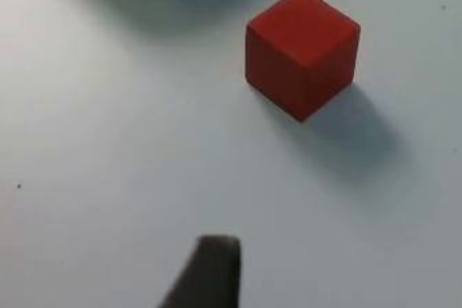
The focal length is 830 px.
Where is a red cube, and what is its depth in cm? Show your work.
Position in the image: (301, 54)
Edges: (267, 96), (333, 7)
Apparent span = sqrt((333 - 267)^2 + (96 - 7)^2) = 111 px
True span ≈ 6.7 cm
Distance = focal length * true span / apparent span = 830 * 6.7 / 111 = 50.1 cm
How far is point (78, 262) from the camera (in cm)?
43.4
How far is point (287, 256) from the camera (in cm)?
43.9
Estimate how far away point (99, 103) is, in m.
0.507
